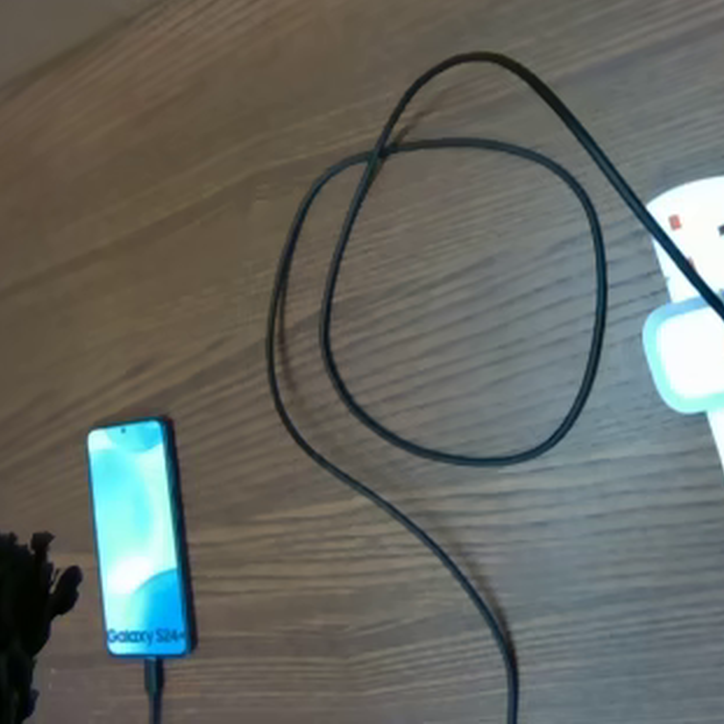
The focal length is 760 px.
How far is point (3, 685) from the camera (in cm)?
8.5
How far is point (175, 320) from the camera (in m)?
0.533
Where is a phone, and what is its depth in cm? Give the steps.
Pixel: (131, 448)
Edges: (128, 423), (152, 655)
Size in the image = √((152 - 128)² + (655 - 423)²) = 233 px
Real size ≈ 15.7 cm
Distance = focal length × real size / size in the image = 760 × 15.7 / 233 = 51.2 cm
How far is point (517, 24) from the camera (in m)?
0.444
